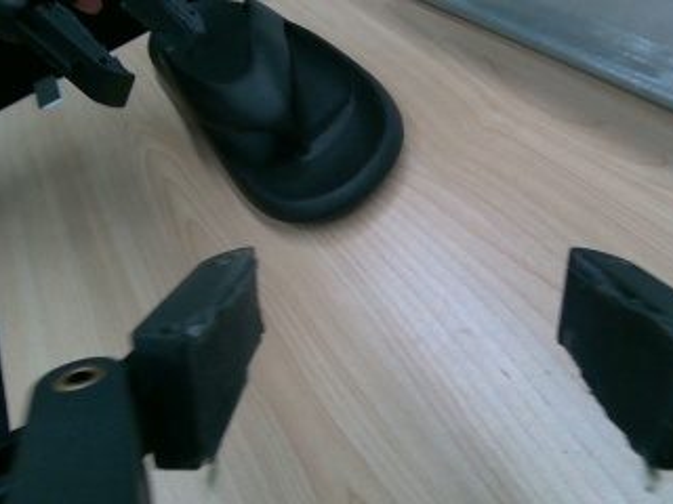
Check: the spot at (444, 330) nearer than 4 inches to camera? No.
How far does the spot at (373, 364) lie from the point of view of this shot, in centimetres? 20.8 centimetres.
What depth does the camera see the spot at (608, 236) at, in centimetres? 21.0 centimetres.
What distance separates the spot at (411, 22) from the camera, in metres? 0.352 metres.
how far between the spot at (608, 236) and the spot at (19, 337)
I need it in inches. 12.8 inches.
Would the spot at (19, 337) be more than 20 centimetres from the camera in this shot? Yes.
